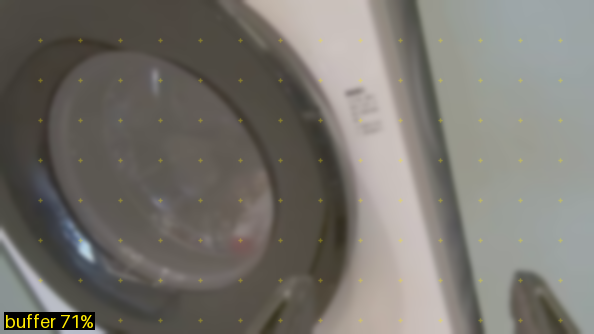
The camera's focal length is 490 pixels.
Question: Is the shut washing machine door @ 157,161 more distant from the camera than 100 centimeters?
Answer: No.

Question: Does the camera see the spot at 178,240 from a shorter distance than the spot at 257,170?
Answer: No.

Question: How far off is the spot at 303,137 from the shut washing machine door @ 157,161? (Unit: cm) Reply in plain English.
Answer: Estimated: 22.6 centimeters.

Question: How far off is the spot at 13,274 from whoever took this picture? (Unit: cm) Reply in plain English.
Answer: It's roughly 79.2 centimeters from the lens.

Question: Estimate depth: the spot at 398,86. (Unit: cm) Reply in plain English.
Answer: About 48.6 centimeters.

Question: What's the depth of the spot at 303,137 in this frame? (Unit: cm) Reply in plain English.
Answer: 50.2 centimeters or so.

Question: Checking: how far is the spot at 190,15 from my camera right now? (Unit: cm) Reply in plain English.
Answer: I'd estimate 50.9 centimeters.

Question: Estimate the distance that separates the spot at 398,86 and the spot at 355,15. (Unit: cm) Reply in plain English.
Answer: Roughly 7.9 centimeters in a straight line.

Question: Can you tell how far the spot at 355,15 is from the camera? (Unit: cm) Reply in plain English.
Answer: Estimated at 47.2 centimeters.

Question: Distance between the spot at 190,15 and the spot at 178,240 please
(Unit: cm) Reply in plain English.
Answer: My estimate is 30.2 centimeters.

